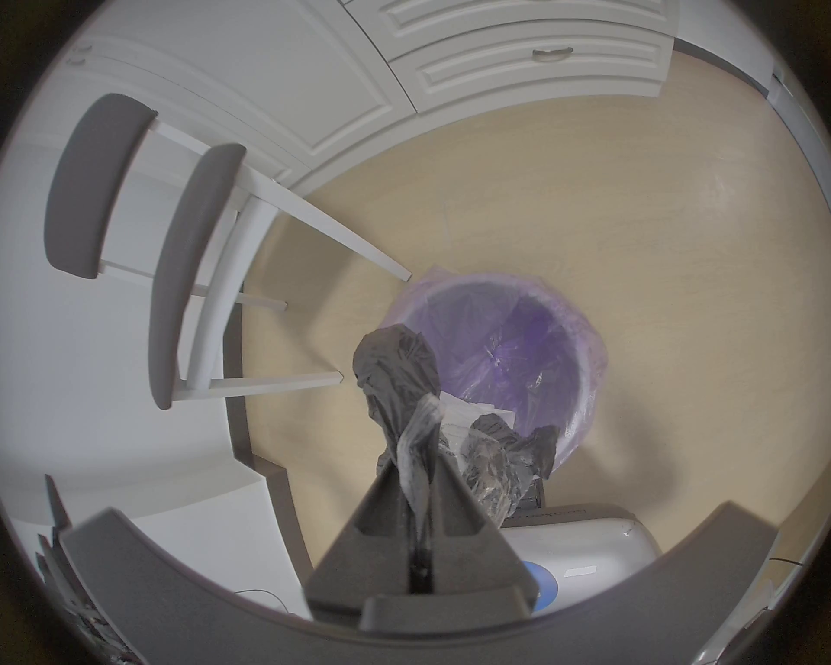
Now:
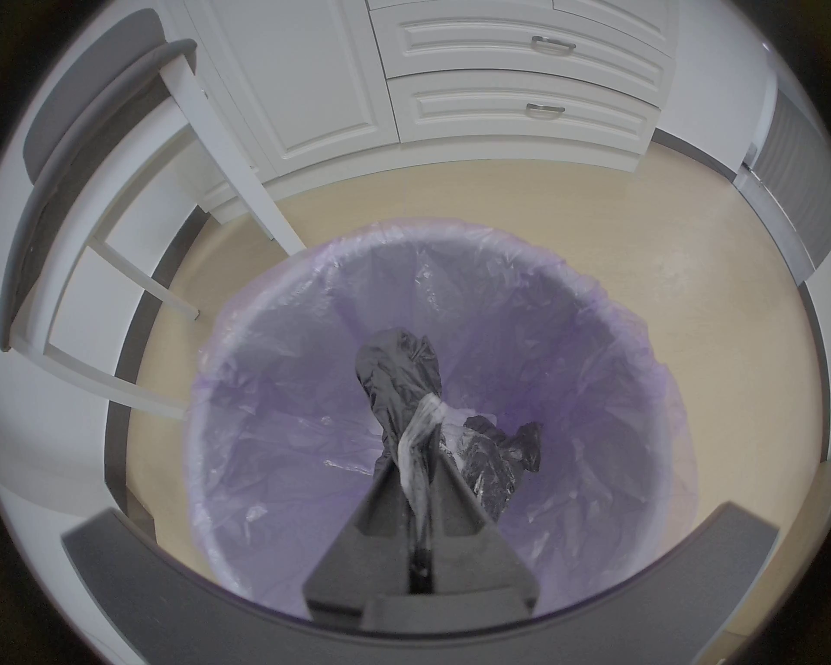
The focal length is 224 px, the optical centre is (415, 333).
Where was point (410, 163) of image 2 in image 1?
[431, 127]
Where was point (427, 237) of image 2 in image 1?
[475, 283]
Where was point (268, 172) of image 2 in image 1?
[302, 169]
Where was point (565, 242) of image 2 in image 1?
[587, 195]
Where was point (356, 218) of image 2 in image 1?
[398, 198]
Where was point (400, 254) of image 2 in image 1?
[463, 293]
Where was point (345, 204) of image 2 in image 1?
[384, 184]
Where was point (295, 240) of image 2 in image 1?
[372, 251]
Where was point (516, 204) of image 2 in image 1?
[539, 160]
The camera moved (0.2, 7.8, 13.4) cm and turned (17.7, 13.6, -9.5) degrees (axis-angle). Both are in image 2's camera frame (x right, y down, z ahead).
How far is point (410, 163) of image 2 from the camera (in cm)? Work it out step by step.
Same point in image 1: (431, 127)
Lens distortion: too large to triangulate
Estimated depth ≈ 58.1 cm
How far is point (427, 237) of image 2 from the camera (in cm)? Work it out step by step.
Same point in image 1: (475, 283)
Lens distortion: small
Corrected for the turn = (475, 283) rotated by (-17.7, -13.6, 9.5) degrees = (421, 359)
Shift in y = 359 − 237 = 122 px
Pixels from centre = 359 − 333 = 26 px
Depth = (focal length × move down − pixels from centre × move ahead) / shift = (224 × 7.8 − 26 × 13.4) / 122 = (1747.2 − 348.4) / 122 = 1398.8 / 122 = 11.5 cm
